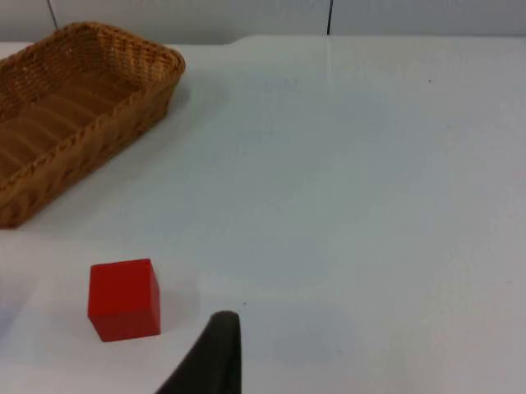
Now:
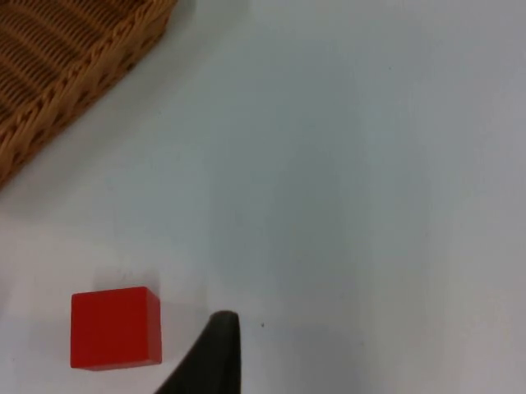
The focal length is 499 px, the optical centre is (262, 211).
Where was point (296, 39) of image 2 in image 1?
[266, 114]
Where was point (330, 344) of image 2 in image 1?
[303, 314]
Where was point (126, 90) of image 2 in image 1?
[136, 150]
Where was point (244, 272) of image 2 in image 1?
[229, 265]
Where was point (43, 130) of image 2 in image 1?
[72, 169]
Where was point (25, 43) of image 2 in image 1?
[60, 120]
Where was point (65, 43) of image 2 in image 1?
[91, 119]
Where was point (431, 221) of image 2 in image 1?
[378, 224]
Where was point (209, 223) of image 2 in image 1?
[200, 233]
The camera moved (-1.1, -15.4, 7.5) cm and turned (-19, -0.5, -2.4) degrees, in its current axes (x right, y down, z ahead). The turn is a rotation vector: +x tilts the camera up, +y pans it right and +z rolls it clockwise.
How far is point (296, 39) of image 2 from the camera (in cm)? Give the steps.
In image 1: (266, 114)
Lens distortion: small
With the camera's turn undone = (266, 114) rotated by (19, 0.5, 2.4) degrees = (280, -77)
Parallax in y = -77 - 39 = -116 px
Pixels from centre = -77 - 211 = -288 px
Depth = (focal length * move down - pixels from centre * move ahead) / parallax = (499 * (-15.4) - (-288) * 7.5) / (-116) = (-7684.6 - (-2160)) / (-116) = -5524.6 / (-116) = 47.6 cm
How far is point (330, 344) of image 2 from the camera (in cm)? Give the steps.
In image 1: (303, 314)
Lens distortion: small
With the camera's turn undone = (303, 314) rotated by (19, 0.5, 2.4) degrees = (306, 149)
Parallax in y = 149 - 344 = -195 px
Pixels from centre = 149 - 211 = -62 px
Depth = (focal length * move down - pixels from centre * move ahead) / parallax = (499 * (-15.4) - (-62) * 7.5) / (-195) = (-7684.6 - (-465)) / (-195) = -7219.6 / (-195) = 37.0 cm
